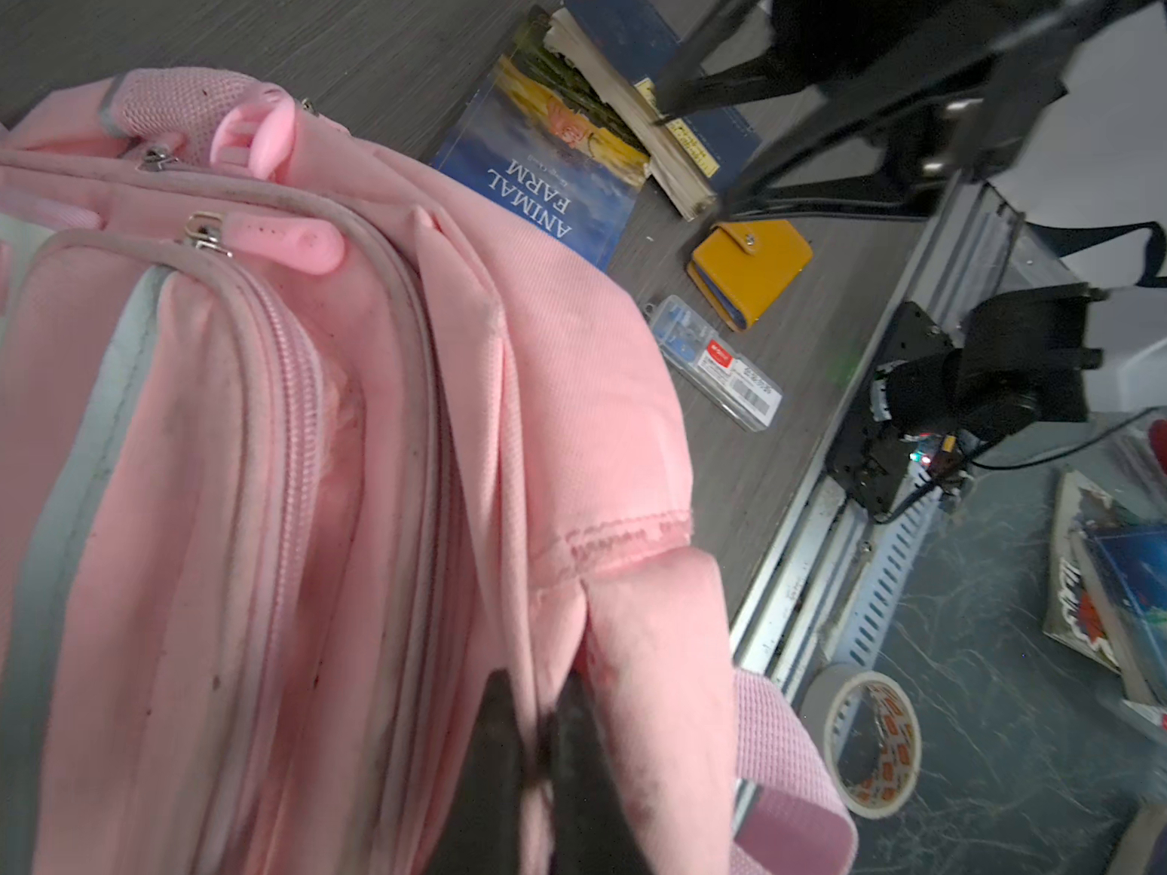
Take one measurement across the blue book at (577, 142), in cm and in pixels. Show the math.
True size ≈ 14.6 cm
Edge pixels: (481, 84), (643, 183)
Size in the image = sqrt((643 - 481)^2 + (183 - 84)^2) = 190 px
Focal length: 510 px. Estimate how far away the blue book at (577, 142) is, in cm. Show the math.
Distance = focal length * true size / size in the image = 510 * 14.6 / 190 = 39.2 cm
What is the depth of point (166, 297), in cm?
11.7
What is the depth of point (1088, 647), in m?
0.463
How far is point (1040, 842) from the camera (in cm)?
43.5
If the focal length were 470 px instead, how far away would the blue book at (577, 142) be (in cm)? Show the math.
Distance = focal length * true size / size in the image = 470 * 14.6 / 190 = 36.1 cm
